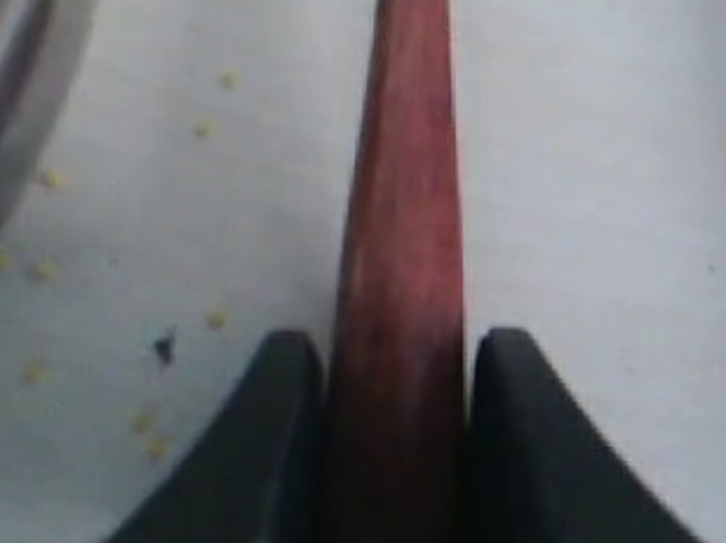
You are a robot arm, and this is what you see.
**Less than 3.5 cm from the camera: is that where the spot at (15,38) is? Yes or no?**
No

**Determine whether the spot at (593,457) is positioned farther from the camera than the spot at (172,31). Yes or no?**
No

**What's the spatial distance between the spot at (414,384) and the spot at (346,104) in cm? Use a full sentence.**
The direct distance between the spot at (414,384) and the spot at (346,104) works out to 5.1 cm.

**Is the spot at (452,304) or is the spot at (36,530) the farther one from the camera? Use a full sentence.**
Of the spot at (452,304) and the spot at (36,530), the one farther from the camera is the spot at (36,530).

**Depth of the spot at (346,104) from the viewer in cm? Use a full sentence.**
The distance between the lens and the spot at (346,104) is 14.2 cm.

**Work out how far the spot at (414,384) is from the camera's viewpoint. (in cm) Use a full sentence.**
The z-distance from the camera to the spot at (414,384) is 10.1 cm.

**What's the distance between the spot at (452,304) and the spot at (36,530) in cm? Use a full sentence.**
The estimated distance from the spot at (36,530) to the spot at (452,304) is 5.8 cm.

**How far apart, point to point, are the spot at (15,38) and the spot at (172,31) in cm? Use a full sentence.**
The distance of the spot at (15,38) from the spot at (172,31) is about 6.7 cm.

